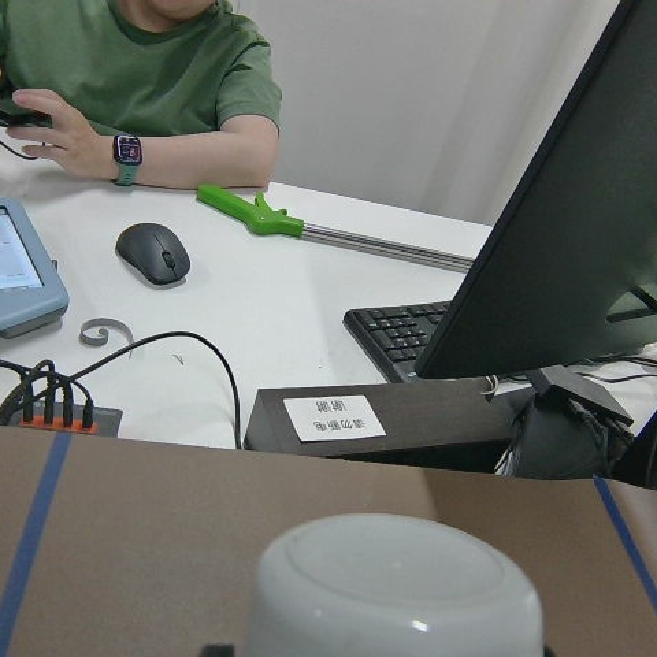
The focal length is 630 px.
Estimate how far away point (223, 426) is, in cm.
59.2
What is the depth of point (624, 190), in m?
0.433
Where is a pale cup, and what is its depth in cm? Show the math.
Position in the image: (400, 586)
Edges: (256, 585), (533, 585)
Size in the image = 533 - 256 = 277 px
Actual size ≈ 8.4 cm
Depth = focal length * actual size / size in the image = 630 * 8.4 / 277 = 19.1 cm
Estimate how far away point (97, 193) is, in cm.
86.8
